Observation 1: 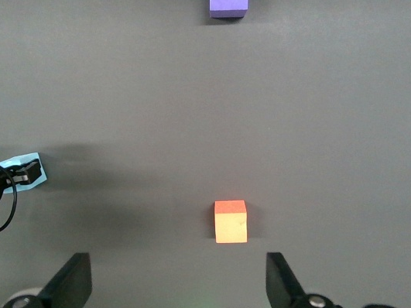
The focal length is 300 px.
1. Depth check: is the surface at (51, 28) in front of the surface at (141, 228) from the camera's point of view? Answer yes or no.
yes
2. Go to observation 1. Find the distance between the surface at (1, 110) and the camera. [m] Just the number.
0.594
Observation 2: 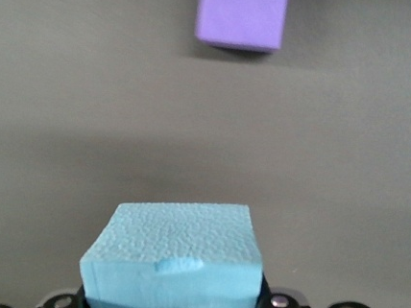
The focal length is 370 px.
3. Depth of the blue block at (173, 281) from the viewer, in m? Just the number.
0.117
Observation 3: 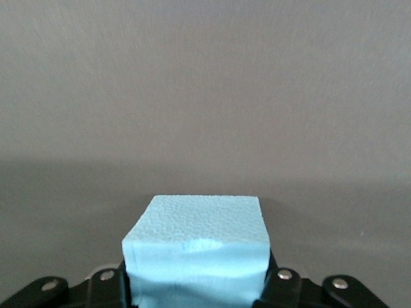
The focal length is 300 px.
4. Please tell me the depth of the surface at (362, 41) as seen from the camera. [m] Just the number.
0.164
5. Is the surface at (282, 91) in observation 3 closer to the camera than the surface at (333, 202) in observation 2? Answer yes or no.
yes
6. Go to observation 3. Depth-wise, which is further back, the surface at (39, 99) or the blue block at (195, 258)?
surface at (39, 99)
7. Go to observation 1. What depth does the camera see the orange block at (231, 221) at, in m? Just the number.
0.569
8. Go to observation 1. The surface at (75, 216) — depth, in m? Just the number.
0.643
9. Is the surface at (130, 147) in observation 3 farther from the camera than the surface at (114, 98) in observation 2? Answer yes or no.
no
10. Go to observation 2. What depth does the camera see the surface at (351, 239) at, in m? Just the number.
0.353
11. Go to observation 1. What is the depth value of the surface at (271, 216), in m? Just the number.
0.628
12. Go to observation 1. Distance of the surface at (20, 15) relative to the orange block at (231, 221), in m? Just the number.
0.558
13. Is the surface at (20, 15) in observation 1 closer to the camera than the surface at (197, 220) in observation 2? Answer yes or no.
no
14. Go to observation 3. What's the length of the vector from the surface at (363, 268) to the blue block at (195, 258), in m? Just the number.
0.127
